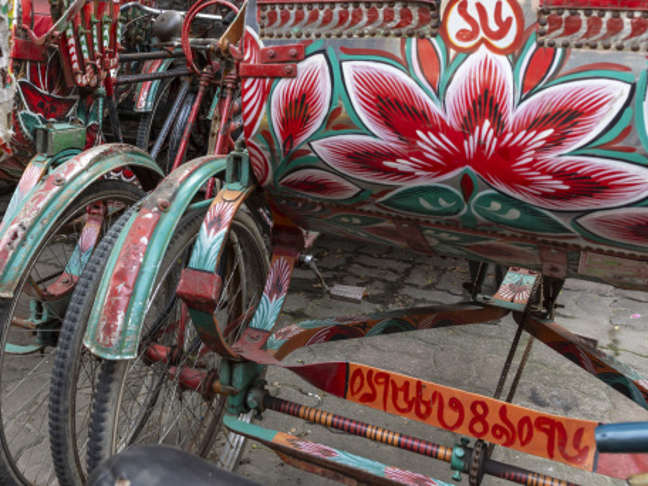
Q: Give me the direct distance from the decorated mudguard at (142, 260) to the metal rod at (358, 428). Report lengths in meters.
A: Approximately 0.57 m.
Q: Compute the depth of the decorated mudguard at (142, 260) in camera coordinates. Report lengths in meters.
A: It's roughly 1.98 m from the lens.
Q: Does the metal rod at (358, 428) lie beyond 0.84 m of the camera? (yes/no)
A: yes
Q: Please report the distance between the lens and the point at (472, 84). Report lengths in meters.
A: Its depth is about 1.81 m.
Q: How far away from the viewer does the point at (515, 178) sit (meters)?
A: It's about 1.84 m away.
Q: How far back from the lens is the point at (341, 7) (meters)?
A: Roughly 1.90 m.
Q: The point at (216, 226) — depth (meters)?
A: 2.03 m.
